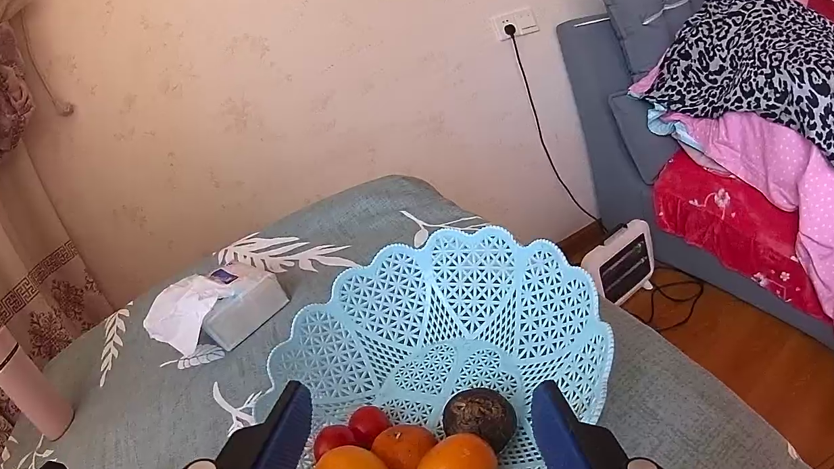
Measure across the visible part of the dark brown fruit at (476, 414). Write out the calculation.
Real size ≈ 4.3 cm
Edges: (445, 404), (517, 429)
Size in pixels = √((517 - 445)² + (429 - 404)²) = 76 px
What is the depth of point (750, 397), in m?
0.808
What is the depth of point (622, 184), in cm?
135.9
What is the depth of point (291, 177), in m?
1.123
